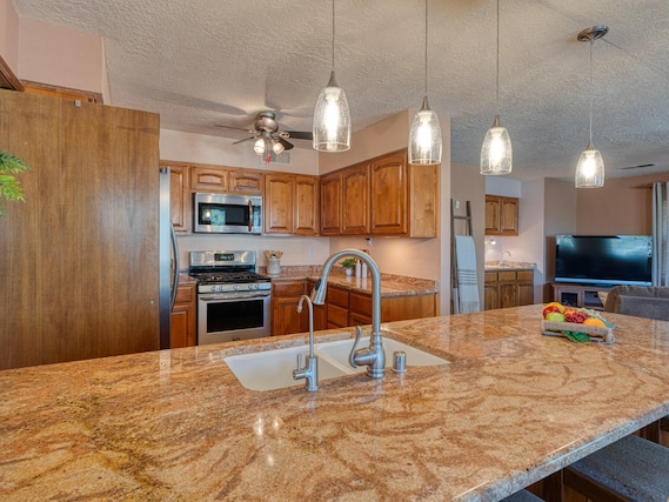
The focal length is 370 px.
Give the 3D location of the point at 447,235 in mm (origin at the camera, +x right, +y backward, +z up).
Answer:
(995, -3258, 135)

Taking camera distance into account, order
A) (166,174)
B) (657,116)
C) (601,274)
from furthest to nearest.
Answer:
(601,274)
(657,116)
(166,174)

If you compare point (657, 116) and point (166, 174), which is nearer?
point (166, 174)

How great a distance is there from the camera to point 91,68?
2106mm

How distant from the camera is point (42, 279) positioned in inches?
64.5

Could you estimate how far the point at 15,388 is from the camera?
3.33ft

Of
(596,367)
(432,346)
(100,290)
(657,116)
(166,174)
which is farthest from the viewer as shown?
(657,116)

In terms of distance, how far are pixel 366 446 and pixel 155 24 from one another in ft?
7.40

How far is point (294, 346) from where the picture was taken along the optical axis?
1.51m

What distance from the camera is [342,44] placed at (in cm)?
212

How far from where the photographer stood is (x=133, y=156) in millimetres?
1810

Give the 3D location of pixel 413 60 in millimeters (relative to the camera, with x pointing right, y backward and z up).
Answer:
(492, -2305, 1189)

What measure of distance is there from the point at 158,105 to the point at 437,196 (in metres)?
2.54

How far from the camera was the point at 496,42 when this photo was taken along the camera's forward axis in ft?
6.85

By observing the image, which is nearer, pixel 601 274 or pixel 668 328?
pixel 668 328

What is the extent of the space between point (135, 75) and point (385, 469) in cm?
291

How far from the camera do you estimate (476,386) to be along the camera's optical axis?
107 centimetres

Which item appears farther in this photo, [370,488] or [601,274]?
[601,274]

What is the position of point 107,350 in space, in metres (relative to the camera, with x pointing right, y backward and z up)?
(-1.10, -1.78, -0.49)

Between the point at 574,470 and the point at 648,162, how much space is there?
5.58 m

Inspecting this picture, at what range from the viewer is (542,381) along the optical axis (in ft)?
3.65

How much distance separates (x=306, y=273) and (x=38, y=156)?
3.31 m

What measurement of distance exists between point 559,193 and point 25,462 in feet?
24.0
